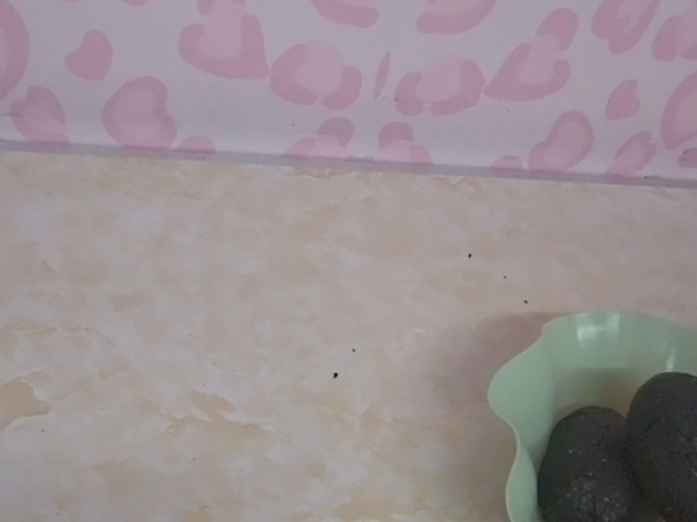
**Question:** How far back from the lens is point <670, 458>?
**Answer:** That's 0.370 m.

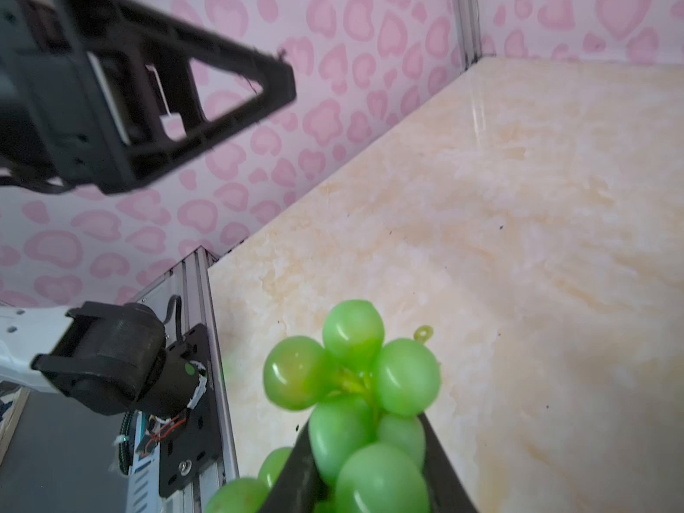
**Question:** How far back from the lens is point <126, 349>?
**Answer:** That's 0.296 m.

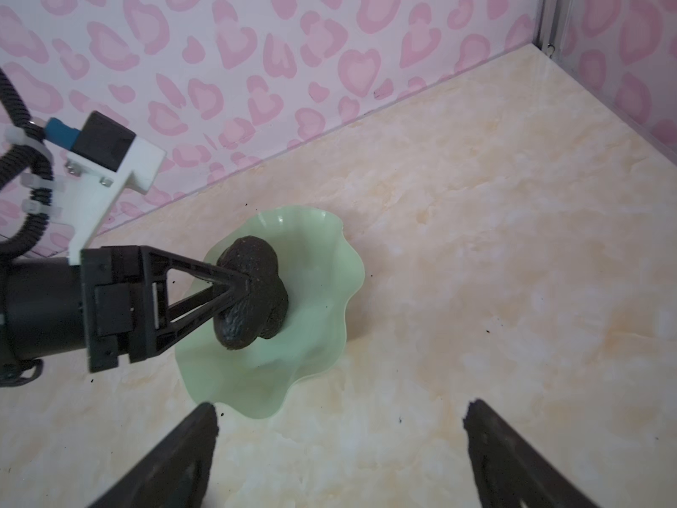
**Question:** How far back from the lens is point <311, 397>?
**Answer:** That's 0.295 m.

